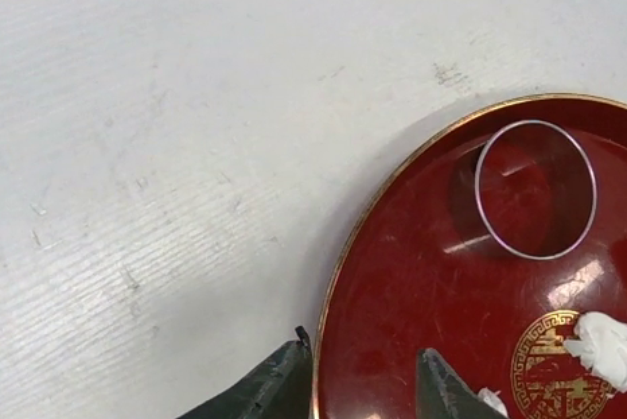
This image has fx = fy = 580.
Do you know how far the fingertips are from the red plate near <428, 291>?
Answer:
Distance is 6.3 inches.
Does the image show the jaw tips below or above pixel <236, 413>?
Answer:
In the image, the jaw tips are above pixel <236, 413>.
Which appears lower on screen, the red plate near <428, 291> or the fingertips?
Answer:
The fingertips are lower in the 2D image.
